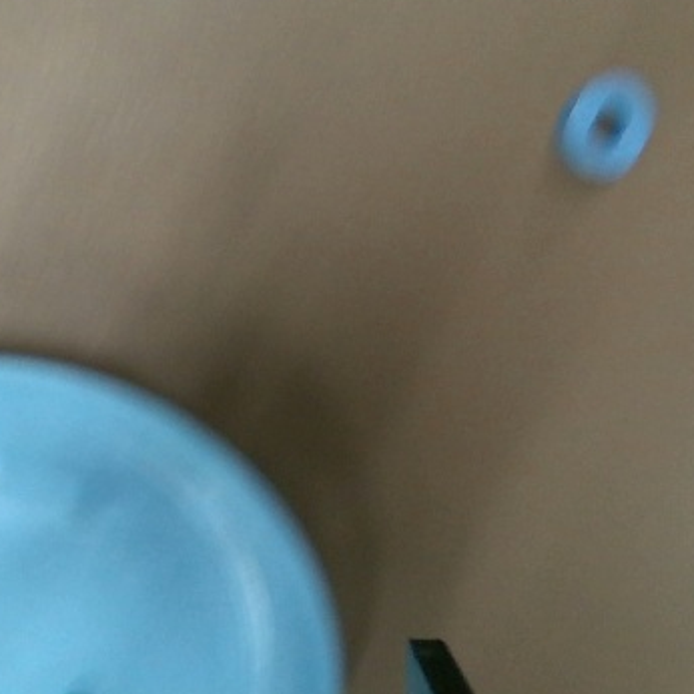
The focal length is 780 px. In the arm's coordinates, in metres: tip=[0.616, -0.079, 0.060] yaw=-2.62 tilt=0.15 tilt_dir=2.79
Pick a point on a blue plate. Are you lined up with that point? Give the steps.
Blue plate: at (23, 510)
Spot straight below the gripper: (176, 542)
Offset right in the image ≈ -0.042 m
Offset up in the image ≈ 0.011 m
Image right, in the arm's axes = (cos(yaw), sin(yaw)) = (cos(-2.62), sin(-2.62)) = (-0.867, -0.498)
Image up, in the arm's axes = (-sin(yaw), cos(yaw)) = (0.498, -0.867)
Move = offset right × image right + offset up × image up = -0.042 × (-0.867, -0.498) + 0.011 × (0.498, -0.867) = (0.042, 0.011) m
New position = tip + move = (0.616, -0.079) + (0.042, 0.011) = (0.658, -0.068) m
Distance to move = √(0.042² + 0.011²) = 0.043 m
Lined up (within 0.02 m)? 0.043 ≥ 0.02, so no
